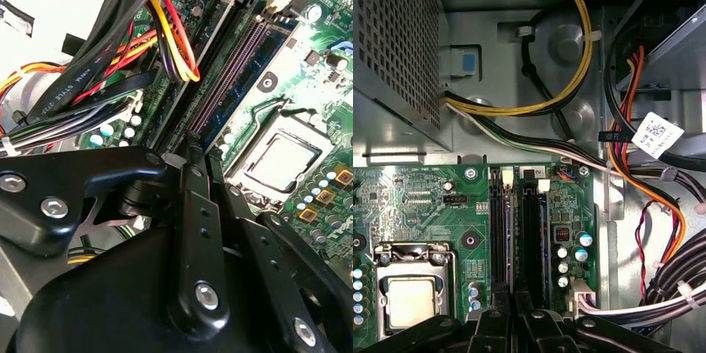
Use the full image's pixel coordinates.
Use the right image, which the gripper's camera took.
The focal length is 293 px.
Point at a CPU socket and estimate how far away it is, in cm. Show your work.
Location: (409, 298)
Endpoints: (377, 291), (456, 287)
Span in pixels = sqrt((456 - 377)^2 + (291 - 287)^2) = 79 px
Physical span ≈ 5.0 cm
Distance from the camera = focal length * physical span / span in pixels = 293 * 5.0 / 79 = 18.5 cm
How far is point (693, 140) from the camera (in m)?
0.107
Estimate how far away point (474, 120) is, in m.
0.180
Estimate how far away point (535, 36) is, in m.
0.201
